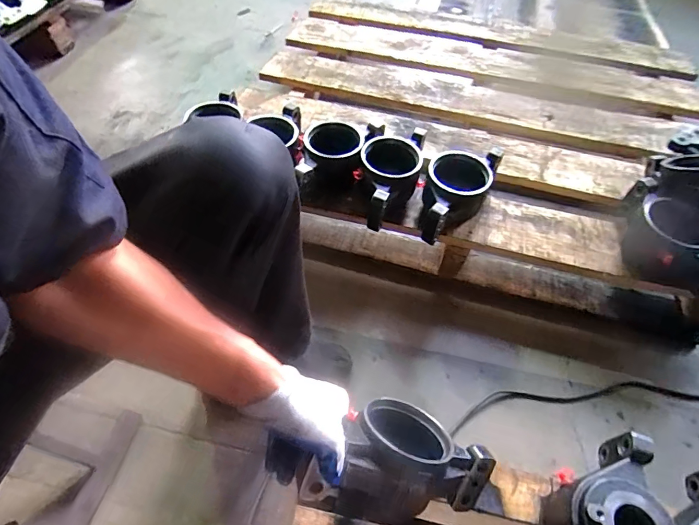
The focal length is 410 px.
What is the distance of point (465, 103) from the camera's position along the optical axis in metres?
1.12

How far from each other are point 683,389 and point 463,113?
0.76 meters

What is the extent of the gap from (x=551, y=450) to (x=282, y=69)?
1.08 metres

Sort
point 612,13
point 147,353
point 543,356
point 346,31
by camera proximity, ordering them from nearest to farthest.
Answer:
point 147,353 < point 543,356 < point 346,31 < point 612,13

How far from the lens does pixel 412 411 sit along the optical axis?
1.798ft

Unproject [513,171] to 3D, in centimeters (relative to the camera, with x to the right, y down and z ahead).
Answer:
(36.8, -20.3, 93.4)

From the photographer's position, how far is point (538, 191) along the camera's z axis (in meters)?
0.98

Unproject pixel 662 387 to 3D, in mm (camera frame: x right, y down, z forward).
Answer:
(573, 230, 768)

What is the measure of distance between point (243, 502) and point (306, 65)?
1.06m

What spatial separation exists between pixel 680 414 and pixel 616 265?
281mm

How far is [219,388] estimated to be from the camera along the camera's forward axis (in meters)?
0.38

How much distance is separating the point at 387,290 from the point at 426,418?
37.4 cm

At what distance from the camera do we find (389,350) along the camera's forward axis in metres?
0.78

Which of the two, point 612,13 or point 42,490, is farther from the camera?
point 612,13

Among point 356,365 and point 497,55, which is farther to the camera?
point 497,55

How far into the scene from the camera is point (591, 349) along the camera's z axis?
80.8cm

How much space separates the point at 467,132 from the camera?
3.302 ft

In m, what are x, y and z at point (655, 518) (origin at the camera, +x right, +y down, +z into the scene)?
(0.333, 0.279, 0.456)

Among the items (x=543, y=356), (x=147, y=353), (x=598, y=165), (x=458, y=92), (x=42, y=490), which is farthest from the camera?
(x=458, y=92)

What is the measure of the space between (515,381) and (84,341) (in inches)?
27.01

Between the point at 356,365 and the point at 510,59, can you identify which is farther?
the point at 510,59

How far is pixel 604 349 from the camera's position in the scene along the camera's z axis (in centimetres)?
80.7

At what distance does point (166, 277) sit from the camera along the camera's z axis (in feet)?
1.20
